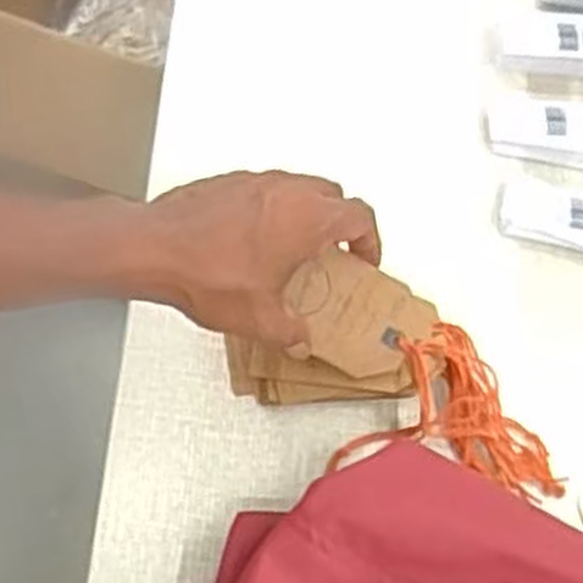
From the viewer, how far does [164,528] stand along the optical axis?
20.01 inches

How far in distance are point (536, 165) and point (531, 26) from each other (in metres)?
0.103

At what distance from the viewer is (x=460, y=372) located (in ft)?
1.802

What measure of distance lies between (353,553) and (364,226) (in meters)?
0.167

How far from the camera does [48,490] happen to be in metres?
1.289

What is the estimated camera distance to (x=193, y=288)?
435mm

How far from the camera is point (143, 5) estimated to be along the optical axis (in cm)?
139.7

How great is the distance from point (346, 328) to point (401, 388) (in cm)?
4.7

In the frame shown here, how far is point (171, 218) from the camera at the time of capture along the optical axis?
437mm

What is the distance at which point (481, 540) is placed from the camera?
444 millimetres

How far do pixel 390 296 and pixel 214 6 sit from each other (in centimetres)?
31.2

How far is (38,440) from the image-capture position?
132.1 centimetres

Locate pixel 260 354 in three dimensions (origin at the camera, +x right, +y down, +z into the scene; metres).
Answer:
(-0.018, 0.036, 0.544)

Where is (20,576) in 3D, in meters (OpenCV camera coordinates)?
(-0.366, 0.383, 1.234)

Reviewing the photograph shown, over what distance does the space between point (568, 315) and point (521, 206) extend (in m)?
0.225

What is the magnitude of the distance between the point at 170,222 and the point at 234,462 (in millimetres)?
161

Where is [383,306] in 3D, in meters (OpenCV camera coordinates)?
(0.051, 0.010, 0.536)

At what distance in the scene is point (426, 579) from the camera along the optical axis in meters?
0.451
